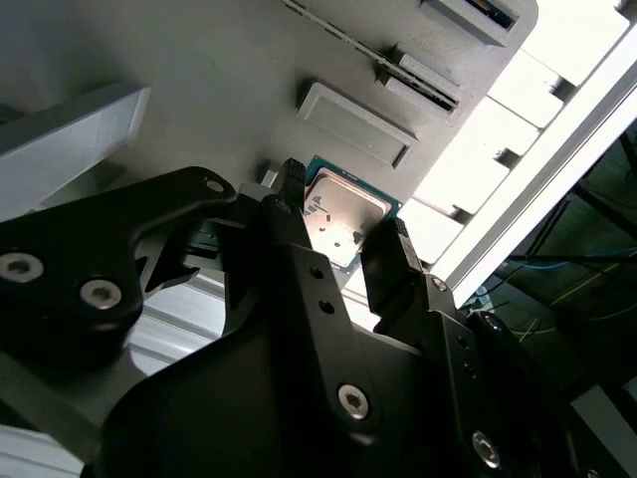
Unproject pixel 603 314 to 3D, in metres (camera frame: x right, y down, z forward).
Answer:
(0.981, 0.265, 1.335)

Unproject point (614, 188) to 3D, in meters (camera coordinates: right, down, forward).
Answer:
(0.840, -0.136, 1.100)

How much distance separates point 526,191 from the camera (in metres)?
0.220

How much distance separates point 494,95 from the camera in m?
0.195

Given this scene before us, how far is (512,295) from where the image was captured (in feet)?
4.133

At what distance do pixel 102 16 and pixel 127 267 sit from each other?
157 mm

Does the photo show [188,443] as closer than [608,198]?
Yes

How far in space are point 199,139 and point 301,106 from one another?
0.056 m

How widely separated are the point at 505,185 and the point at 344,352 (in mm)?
185

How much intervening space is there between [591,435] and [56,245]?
4.54 inches

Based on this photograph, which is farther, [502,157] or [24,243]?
[502,157]

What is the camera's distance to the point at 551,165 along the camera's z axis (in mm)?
212

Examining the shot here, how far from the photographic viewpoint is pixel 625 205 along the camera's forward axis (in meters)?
1.124

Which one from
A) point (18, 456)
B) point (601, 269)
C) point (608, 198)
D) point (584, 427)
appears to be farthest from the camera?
point (601, 269)

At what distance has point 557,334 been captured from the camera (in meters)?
1.374

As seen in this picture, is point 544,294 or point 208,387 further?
point 544,294

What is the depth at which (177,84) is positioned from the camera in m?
0.186

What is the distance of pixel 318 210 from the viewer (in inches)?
5.70

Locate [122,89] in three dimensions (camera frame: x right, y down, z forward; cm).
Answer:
(-8.8, -6.7, 17.6)

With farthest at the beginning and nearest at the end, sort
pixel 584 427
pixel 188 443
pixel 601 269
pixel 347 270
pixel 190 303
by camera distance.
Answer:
1. pixel 601 269
2. pixel 190 303
3. pixel 347 270
4. pixel 584 427
5. pixel 188 443

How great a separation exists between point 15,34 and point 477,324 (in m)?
0.226

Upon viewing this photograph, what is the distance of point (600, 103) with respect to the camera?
0.195 m

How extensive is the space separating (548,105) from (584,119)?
0.021 m
